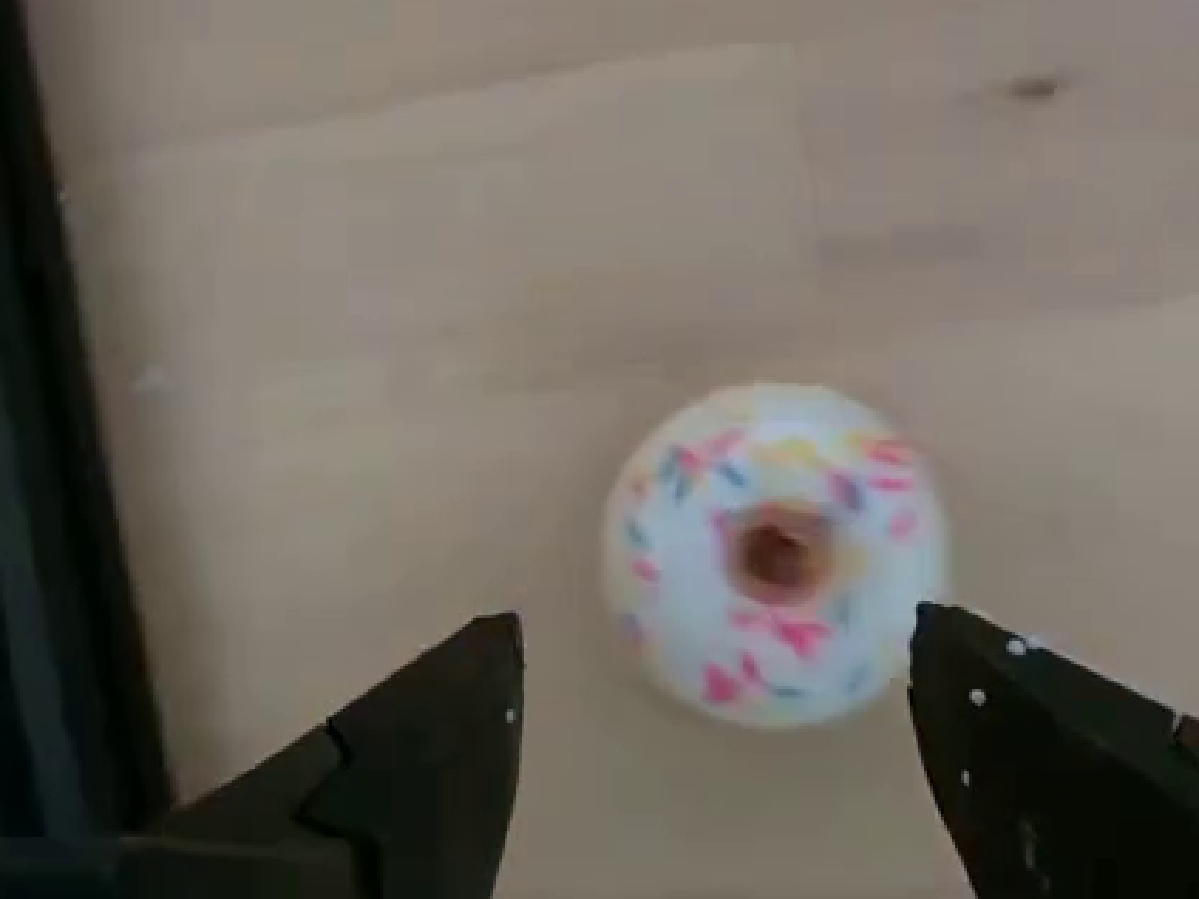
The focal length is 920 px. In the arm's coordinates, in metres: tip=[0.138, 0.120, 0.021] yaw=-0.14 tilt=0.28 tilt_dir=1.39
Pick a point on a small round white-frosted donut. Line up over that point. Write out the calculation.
Small round white-frosted donut: at (775, 551)
Spot straight below the gripper: (692, 588)
Gap right in the image ≈ 0.012 m
Gap up in the image ≈ 0.006 m
Image right, in the arm's axes = (cos(yaw), sin(yaw)) = (cos(-0.14), sin(-0.14)) = (0.990, -0.140)
Image up, in the arm's axes = (-sin(yaw), cos(yaw)) = (0.140, 0.990)
Move = gap right * image right + gap up * image up = 0.012 * (0.990, -0.140) + 0.006 * (0.140, 0.990) = (0.013, 0.004) m
Goal = tip + move = (0.138, 0.120) + (0.013, 0.004) = (0.151, 0.124) m
Length of the move = sqrt(0.013^2 + 0.004^2) = 0.014 m
Lined up already (within 0.02 m)? 0.014 < 0.02, so yes
